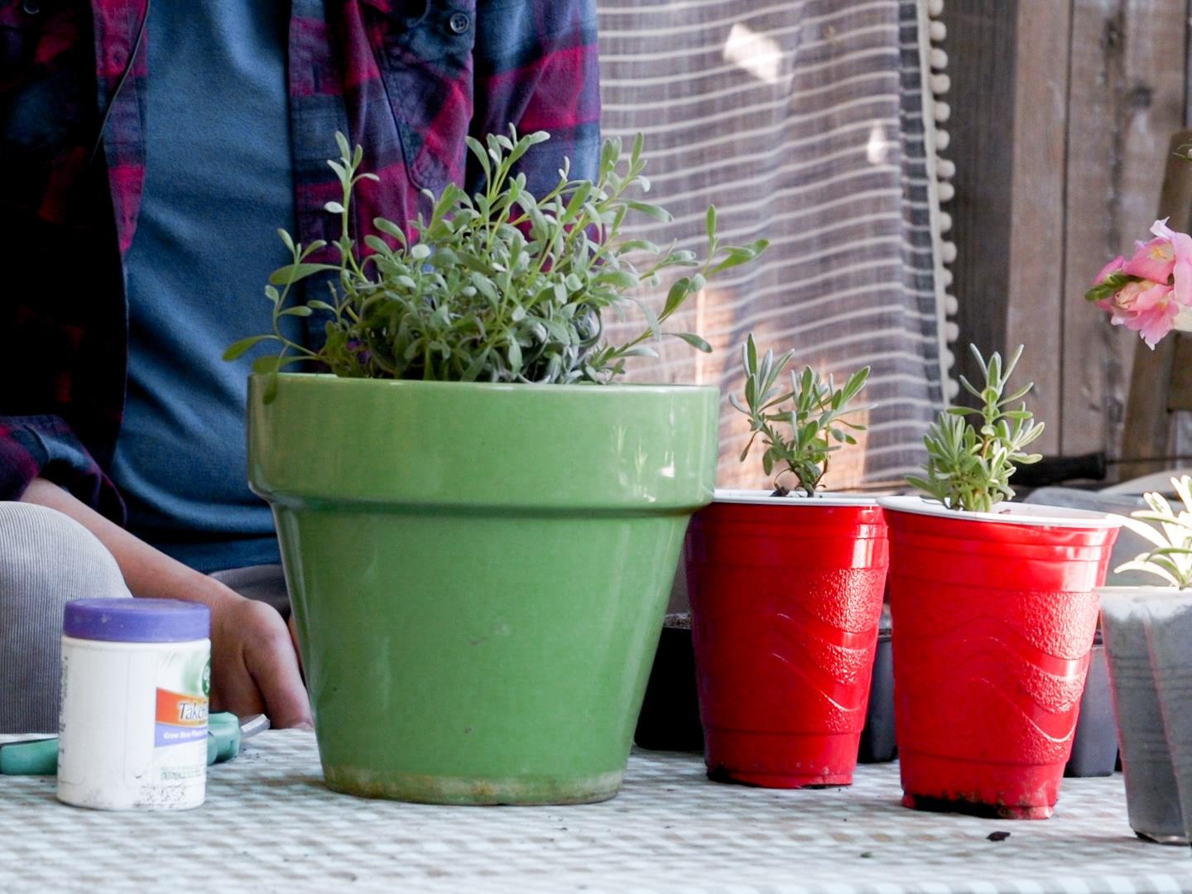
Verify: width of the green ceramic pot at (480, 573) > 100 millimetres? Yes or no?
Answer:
Yes
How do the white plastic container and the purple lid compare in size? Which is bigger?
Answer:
The white plastic container
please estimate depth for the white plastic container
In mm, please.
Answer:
956 millimetres
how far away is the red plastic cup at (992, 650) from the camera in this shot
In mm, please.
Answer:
999 millimetres
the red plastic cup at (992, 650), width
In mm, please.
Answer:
77 millimetres
